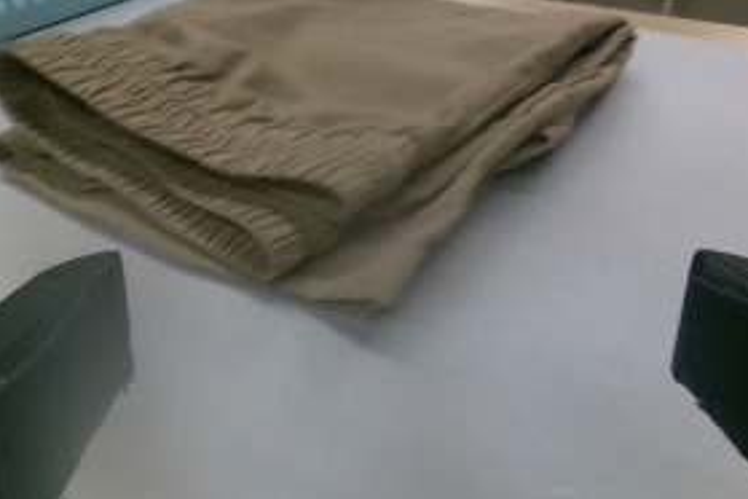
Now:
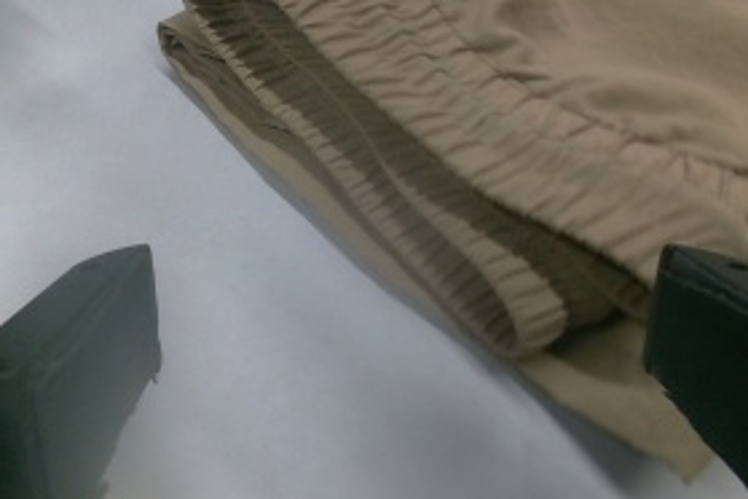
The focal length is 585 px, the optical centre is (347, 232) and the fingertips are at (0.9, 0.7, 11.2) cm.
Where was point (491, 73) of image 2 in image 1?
[241, 120]
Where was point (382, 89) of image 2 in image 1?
[154, 131]
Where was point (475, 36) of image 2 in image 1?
[227, 100]
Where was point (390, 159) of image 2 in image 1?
[172, 179]
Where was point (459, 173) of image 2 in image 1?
[210, 166]
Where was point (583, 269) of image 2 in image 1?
[307, 207]
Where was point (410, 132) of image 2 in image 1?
[175, 151]
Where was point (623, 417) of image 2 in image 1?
[348, 289]
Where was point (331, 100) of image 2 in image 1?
[126, 156]
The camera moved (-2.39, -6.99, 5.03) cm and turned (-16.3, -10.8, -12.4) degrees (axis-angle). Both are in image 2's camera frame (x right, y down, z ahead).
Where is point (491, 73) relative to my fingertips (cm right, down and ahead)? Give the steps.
In image 1: (241, 120)
Lens distortion: small
With the camera's turn undone = (241, 120) rotated by (16.3, 10.8, 12.4) degrees = (395, -75)
Disparity in y = -75 - 73 = -148 px
Pixels from centre = -75 - 232 = -307 px
Depth = (focal length × move down - pixels from centre × move ahead) / disparity = (585 × (-6.99) - (-307) × 5.03) / (-148) = (-4089.15 - (-1544.21)) / (-148) = -2544.94 / (-148) = 17.2 cm
Right of the camera = (x - centre x) × depth / focal length = (491 - 347) × 17.2 / 585 = 4.2 cm
Down from the camera = (y - centre y) × depth / focal length = (73 - 232) × 17.2 / 585 = -4.7 cm
Offset = (right, down, depth) - fingertips = (4.2, -4.7, 17.2) - (0.9, 0.7, 11.2) = (3.3, -5.4, 6.0) cm
Would closing now pinch that exact spot? no
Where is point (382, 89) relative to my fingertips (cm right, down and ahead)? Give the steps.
In image 1: (154, 131)
Lens distortion: small
With the camera's turn undone = (154, 131) rotated by (16.3, 10.8, 12.4) degrees = (303, -77)
Disparity in y = -77 - 89 = -166 px
Pixels from centre = -77 - 232 = -309 px
Depth = (focal length × move down - pixels from centre × move ahead) / disparity = (585 × (-6.99) - (-309) × 5.03) / (-166) = (-4089.15 - (-1554.27)) / (-166) = -2534.88 / (-166) = 15.3 cm
Right of the camera = (x - centre x) × depth / focal length = (382 - 347) × 15.3 / 585 = 0.9 cm
Down from the camera = (y - centre y) × depth / focal length = (89 - 232) × 15.3 / 585 = -3.7 cm
Offset = (right, down, depth) - fingertips = (0.9, -3.7, 15.3) - (0.9, 0.7, 11.2) = (0.0, -4.4, 4.1) cm
Would closing now pinch that exact spot? no
